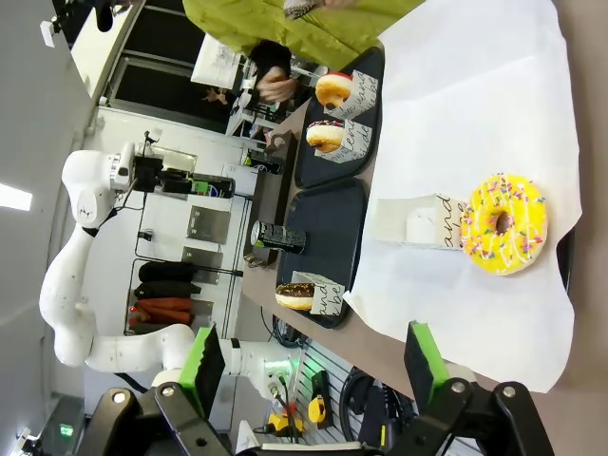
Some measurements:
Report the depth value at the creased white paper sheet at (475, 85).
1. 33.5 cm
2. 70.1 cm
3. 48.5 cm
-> 1
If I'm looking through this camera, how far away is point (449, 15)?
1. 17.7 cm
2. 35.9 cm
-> 2
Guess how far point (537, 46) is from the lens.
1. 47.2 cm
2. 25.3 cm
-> 2
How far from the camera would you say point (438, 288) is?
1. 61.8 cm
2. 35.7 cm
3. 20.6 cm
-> 2
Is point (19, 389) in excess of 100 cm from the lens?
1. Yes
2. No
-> 1
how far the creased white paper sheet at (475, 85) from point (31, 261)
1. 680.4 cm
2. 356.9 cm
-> 2
